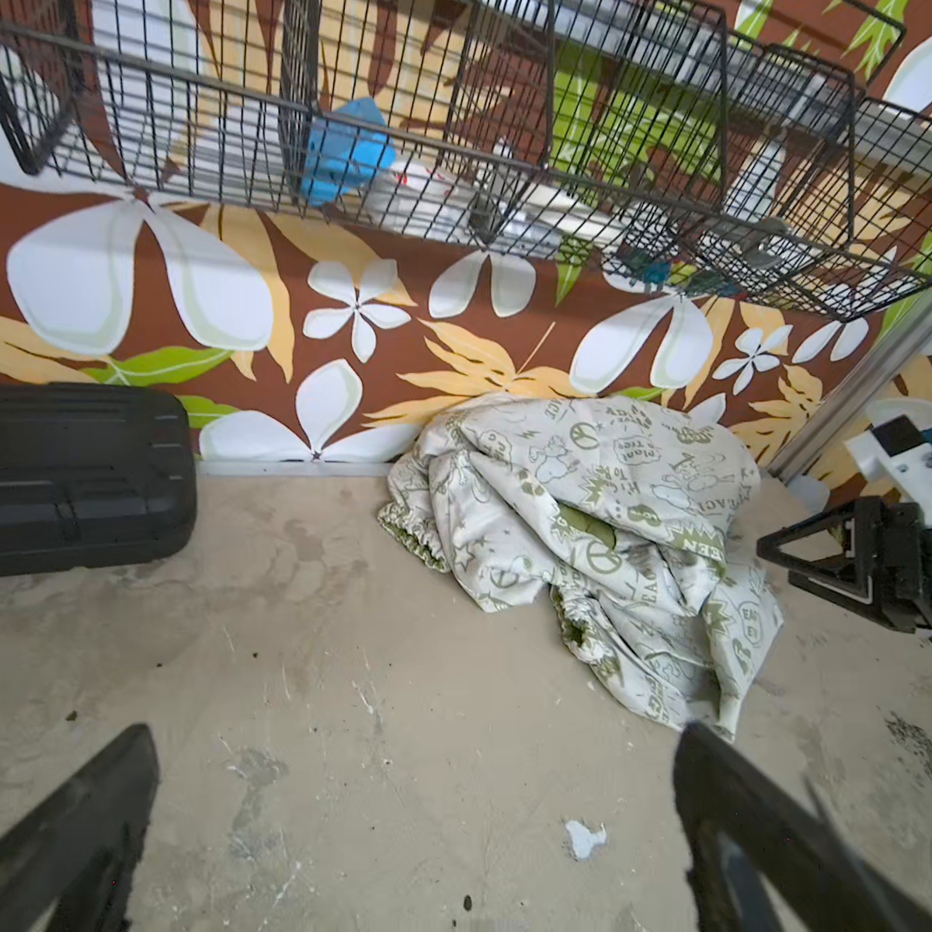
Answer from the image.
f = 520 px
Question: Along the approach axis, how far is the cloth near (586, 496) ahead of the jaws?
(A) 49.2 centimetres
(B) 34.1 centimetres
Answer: (B)

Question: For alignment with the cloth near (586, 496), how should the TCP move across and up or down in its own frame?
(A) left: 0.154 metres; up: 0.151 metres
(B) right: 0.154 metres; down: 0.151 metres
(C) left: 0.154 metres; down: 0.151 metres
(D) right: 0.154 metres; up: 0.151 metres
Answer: (B)

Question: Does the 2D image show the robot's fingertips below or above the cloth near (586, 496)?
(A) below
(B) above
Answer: (A)

